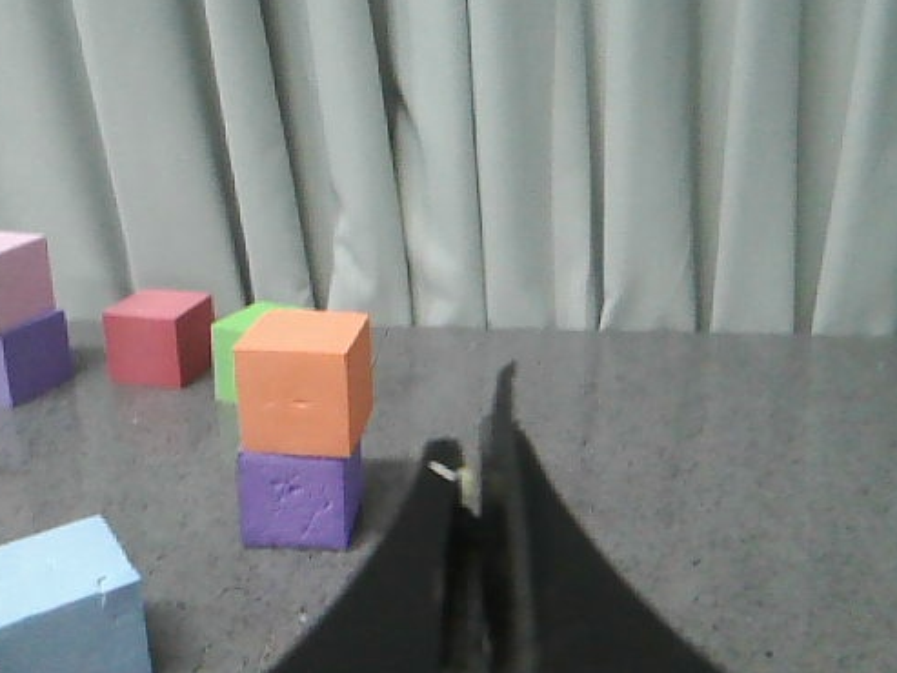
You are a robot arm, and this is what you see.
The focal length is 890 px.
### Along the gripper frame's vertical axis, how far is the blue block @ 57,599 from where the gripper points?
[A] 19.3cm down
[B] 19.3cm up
[A] 19.3cm down

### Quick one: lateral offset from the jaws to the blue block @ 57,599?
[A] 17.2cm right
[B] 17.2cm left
[B] 17.2cm left

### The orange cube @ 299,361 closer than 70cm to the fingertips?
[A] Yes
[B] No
[A] Yes

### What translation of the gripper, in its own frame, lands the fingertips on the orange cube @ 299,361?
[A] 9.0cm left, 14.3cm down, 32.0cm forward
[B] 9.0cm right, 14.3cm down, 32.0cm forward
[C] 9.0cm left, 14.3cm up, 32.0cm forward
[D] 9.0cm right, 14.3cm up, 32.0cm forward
[A] 9.0cm left, 14.3cm down, 32.0cm forward

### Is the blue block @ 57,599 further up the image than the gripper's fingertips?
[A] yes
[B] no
[B] no

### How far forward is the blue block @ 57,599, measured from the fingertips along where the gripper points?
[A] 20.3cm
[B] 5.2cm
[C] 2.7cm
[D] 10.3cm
[A] 20.3cm

